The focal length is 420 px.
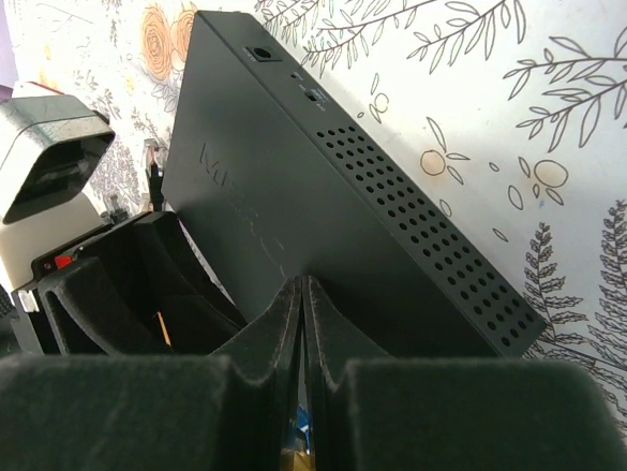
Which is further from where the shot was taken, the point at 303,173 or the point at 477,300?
the point at 303,173

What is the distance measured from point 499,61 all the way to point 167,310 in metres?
0.176

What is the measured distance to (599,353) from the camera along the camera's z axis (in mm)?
110

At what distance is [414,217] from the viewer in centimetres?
12.3

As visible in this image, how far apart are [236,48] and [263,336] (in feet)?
0.333

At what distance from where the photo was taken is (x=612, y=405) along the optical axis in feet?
0.366

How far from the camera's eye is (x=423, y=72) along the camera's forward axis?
12.3 cm

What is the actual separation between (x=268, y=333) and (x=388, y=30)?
0.315 ft

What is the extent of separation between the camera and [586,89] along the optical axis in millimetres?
95

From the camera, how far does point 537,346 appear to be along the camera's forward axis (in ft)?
0.400

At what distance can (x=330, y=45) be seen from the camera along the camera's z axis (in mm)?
144

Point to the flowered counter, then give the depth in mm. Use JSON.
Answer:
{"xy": [479, 109], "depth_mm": 114}

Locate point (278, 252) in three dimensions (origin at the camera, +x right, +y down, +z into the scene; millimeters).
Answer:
(-13, 6, 157)

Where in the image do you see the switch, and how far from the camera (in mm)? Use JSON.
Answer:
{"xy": [286, 217], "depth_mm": 146}

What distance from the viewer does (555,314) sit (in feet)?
0.379

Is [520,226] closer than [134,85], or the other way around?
[520,226]

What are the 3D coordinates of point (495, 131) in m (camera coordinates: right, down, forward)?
(0.049, -0.028, 0.113)

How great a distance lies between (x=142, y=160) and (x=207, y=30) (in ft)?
0.547

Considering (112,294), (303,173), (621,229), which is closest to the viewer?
(621,229)
